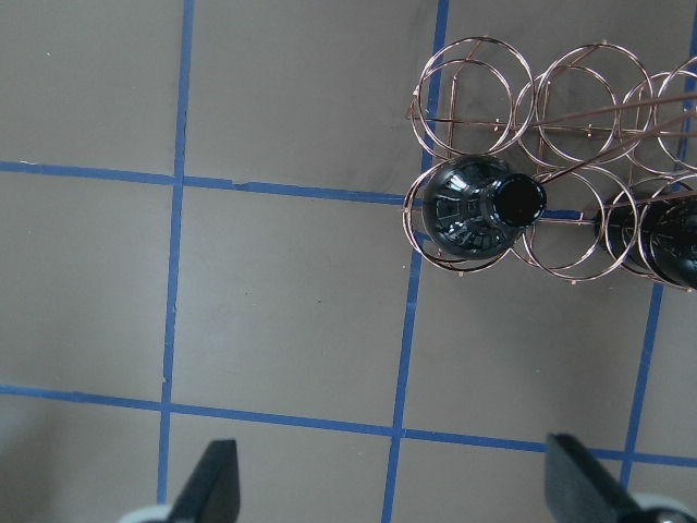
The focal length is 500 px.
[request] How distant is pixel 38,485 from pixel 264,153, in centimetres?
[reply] about 44.1cm
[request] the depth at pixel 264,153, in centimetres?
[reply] about 49.4cm
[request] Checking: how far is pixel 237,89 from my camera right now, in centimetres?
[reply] about 48.7cm
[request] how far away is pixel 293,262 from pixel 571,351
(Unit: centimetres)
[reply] about 29.2cm
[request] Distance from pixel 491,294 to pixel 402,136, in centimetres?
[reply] about 17.8cm
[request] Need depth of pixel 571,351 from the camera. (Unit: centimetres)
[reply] about 50.2cm
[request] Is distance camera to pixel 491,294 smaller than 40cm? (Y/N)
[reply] N
